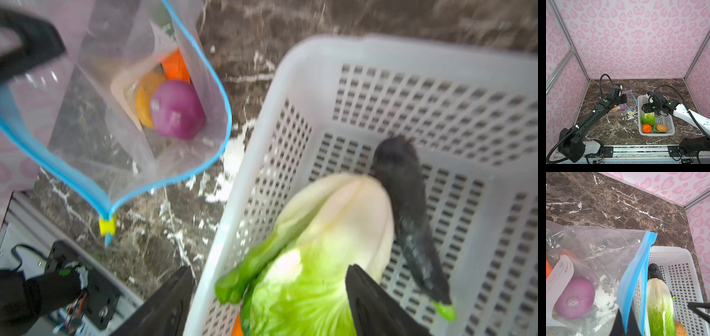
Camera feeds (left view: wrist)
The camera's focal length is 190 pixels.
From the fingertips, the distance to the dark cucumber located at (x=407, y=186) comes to 165 millimeters.
